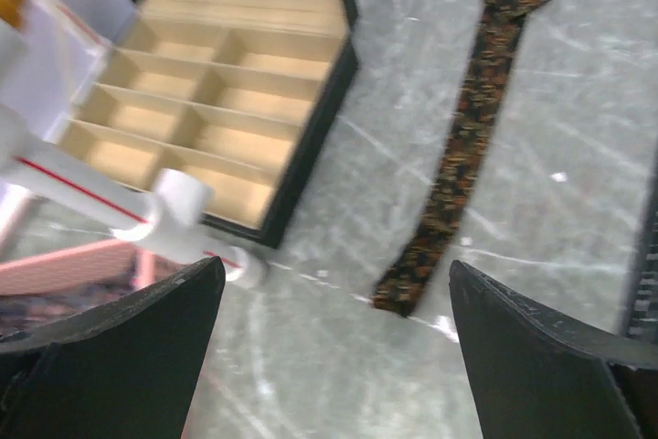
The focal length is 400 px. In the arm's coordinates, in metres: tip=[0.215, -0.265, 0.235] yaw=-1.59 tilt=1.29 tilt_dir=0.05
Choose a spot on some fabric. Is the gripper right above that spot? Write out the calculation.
Fabric: at (404, 281)
Spot straight below the gripper: (398, 337)
Gap right in the image ≈ 0.011 m
Gap up in the image ≈ 0.038 m
Image right, in the arm's axes = (cos(yaw), sin(yaw)) = (cos(-1.59), sin(-1.59)) = (-0.019, -1.000)
Image up, in the arm's axes = (-sin(yaw), cos(yaw)) = (1.000, -0.019)
Move = gap right × image right + gap up × image up = 0.011 × (-0.019, -1.000) + 0.038 × (1.000, -0.019) = (0.038, -0.012) m
Target = tip + move = (0.215, -0.265) + (0.038, -0.012) = (0.253, -0.277) m
Distance to move = √(0.038² + (-0.012)²) = 0.040 m
Lined up (within 0.02 m)? 0.040 ≥ 0.02, so no
